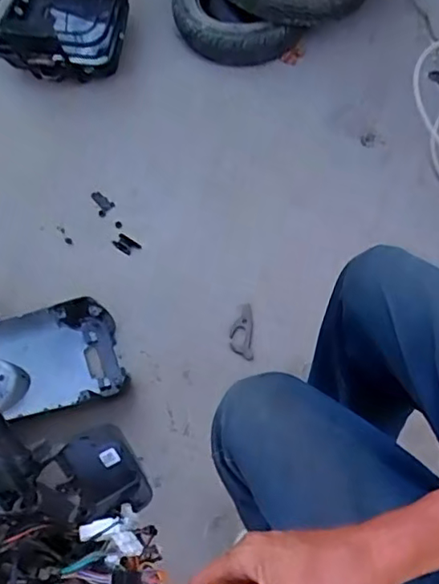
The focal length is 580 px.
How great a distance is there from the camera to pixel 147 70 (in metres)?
1.377

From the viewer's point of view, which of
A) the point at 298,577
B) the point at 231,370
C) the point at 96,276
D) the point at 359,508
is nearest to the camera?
the point at 298,577

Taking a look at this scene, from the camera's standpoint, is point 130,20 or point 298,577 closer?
point 298,577

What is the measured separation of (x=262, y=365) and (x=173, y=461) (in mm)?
243

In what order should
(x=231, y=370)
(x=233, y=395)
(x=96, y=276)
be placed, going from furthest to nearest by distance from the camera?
(x=96, y=276), (x=231, y=370), (x=233, y=395)

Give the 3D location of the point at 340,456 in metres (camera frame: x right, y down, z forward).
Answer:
(0.118, 0.162, 0.548)

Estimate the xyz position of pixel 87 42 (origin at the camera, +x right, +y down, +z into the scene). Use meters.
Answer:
(-0.260, -0.495, 1.299)

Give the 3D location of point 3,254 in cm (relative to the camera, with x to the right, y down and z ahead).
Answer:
(-43.3, -6.7, 125.6)

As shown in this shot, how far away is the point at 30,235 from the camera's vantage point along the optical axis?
4.155ft

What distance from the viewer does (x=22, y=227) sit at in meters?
1.267

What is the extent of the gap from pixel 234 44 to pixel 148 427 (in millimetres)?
834

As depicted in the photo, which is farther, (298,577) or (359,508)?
(359,508)

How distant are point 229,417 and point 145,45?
1.033m

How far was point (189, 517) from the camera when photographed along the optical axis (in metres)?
1.029

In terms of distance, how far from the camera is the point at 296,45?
4.446 ft

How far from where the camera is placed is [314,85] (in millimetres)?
1406

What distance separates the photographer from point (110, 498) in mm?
545

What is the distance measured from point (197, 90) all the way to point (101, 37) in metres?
0.217

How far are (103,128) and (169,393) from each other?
0.602 m

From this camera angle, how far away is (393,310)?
597 mm

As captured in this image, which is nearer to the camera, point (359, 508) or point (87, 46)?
point (359, 508)

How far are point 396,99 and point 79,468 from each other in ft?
4.070

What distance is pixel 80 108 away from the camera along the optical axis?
1.351m
